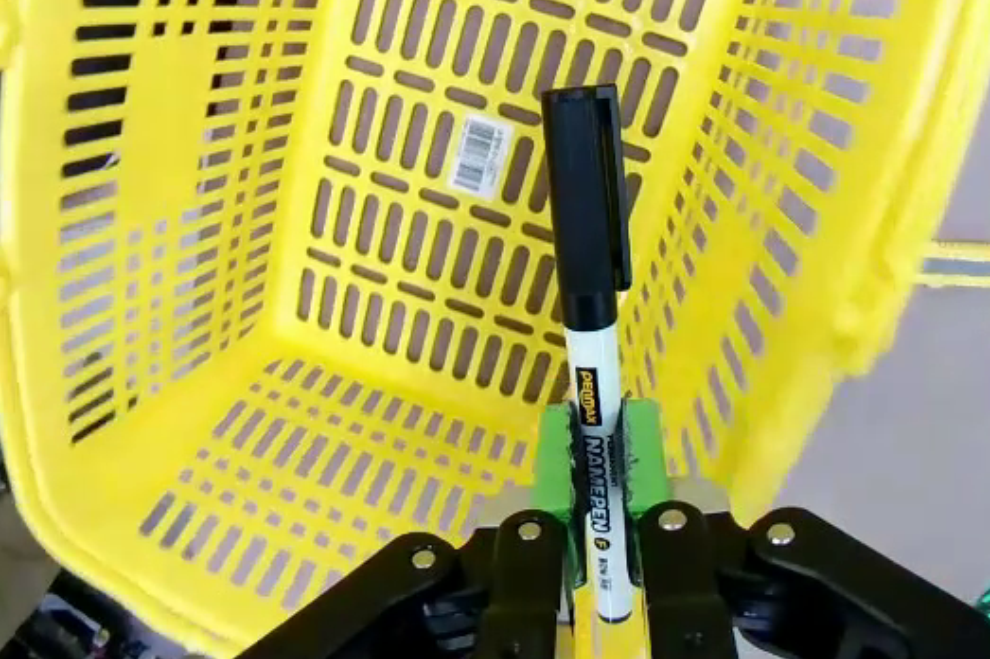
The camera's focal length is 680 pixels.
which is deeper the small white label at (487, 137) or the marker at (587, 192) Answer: The small white label
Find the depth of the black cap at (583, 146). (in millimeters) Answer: 128 millimeters
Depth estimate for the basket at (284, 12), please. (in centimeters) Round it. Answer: 28 centimeters
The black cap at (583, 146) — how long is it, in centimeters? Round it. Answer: 5 centimeters
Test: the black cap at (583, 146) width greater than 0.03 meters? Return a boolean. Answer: False
